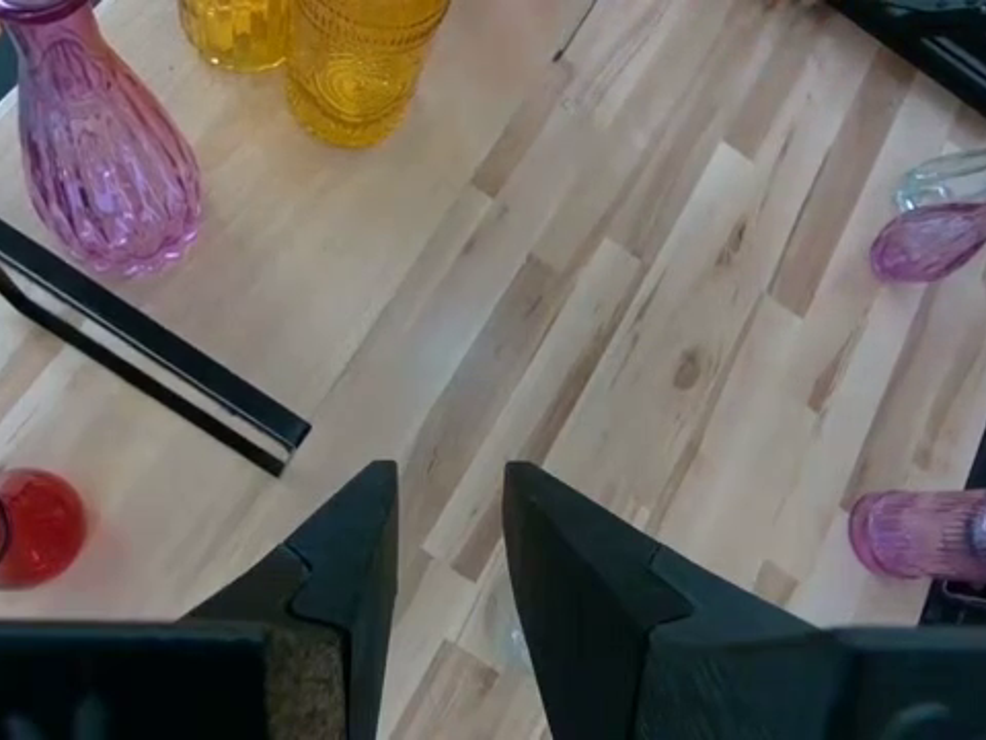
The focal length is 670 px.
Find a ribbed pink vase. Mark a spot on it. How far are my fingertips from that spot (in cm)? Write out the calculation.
Where the fingertips would meet: at (460, 492), depth: about 11.0 cm
Ribbed pink vase: at (103, 146), depth: about 23.1 cm
Ahead = object depth - fingertip depth = 23.1 - 11.0 = 12.1 cm
Right of the fingertips: about -11.3 cm
Down from the fingertips: about -9.9 cm
Total distance = sqrt(ahead^2 + right^2 + down^2) = sqrt(12.1^2 + (-11.3)^2 + (-9.9)^2) = 19.3 cm
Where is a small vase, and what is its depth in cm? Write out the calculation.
Location: (935, 237)
Edges: (951, 204), (969, 259)
Size in pixels = sqrt((969 - 951)^2 + (259 - 204)^2) = 58 px
Physical size: about 4.5 cm
Depth = focal length * physical size / size in pixels = 670 * 4.5 / 58 = 52.0 cm
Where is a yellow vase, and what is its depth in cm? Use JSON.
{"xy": [360, 40], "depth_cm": 25.6}
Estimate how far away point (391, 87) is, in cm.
29.1
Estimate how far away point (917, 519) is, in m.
0.461
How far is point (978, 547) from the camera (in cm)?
42.5
